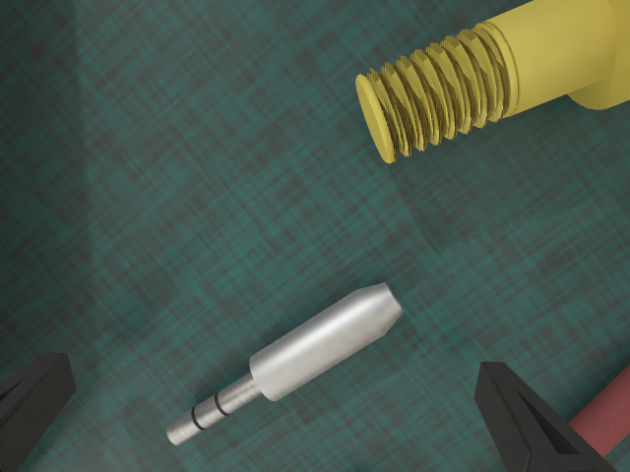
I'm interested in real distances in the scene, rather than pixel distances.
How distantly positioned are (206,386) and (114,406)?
27 mm

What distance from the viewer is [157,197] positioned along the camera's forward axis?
4.32 inches

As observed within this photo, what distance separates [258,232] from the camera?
0.361 ft

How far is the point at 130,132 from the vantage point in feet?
0.353

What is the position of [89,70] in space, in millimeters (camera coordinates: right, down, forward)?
(-56, -41, 106)

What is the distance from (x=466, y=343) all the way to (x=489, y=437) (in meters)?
0.028

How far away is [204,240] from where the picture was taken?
0.111 metres

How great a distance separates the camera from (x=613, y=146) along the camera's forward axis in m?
0.103

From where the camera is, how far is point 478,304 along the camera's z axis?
0.361ft

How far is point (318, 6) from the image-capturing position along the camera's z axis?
0.101 metres

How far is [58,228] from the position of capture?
0.112m

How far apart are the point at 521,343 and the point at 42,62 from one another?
0.141 metres

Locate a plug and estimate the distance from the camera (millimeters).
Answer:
(298, 357), 101 millimeters

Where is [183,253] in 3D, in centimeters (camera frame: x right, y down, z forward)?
(-3.4, 0.5, 11.2)

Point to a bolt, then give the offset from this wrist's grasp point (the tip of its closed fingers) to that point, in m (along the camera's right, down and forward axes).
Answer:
(500, 73), offset (0.044, -0.064, -0.023)

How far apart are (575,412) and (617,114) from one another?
0.252 ft
